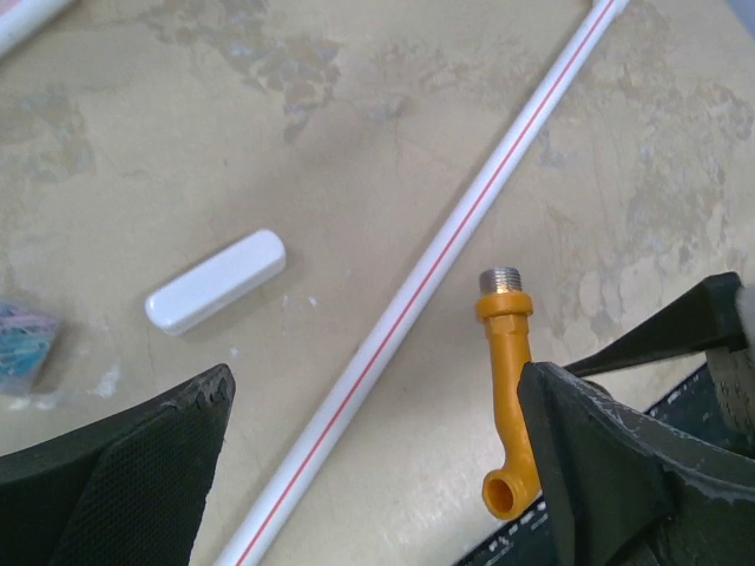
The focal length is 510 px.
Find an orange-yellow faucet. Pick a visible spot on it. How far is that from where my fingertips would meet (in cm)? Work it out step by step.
Where the fingertips would meet: at (386, 373), depth ≈ 14.8 cm
Orange-yellow faucet: at (511, 484), depth ≈ 20.7 cm
Ahead = object depth − fingertip depth = 20.7 − 14.8 = 5.9 cm
Right of the fingertips ≈ 4.8 cm
Down from the fingertips ≈ 5.5 cm
Straight-line distance = √(ahead² + right² + down²) = √(5.9² + 4.8² + 5.5²) = 9.4 cm
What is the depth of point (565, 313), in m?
0.458
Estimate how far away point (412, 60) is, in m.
0.482
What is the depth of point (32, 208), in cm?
37.0
